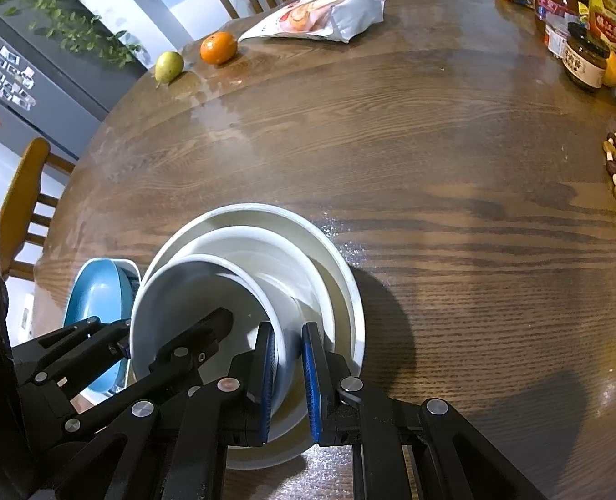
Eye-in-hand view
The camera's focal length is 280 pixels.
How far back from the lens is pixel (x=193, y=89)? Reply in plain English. It's 0.365 metres away.
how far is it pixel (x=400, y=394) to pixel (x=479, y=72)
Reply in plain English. Just about 0.302 metres.
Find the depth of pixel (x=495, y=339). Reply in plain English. Looks like 0.135 metres.
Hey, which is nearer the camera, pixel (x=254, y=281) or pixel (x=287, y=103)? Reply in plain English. Looks like pixel (x=254, y=281).
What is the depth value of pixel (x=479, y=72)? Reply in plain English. Around 0.208 metres.
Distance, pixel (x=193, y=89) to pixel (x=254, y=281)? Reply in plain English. Somewhere around 0.406 metres.
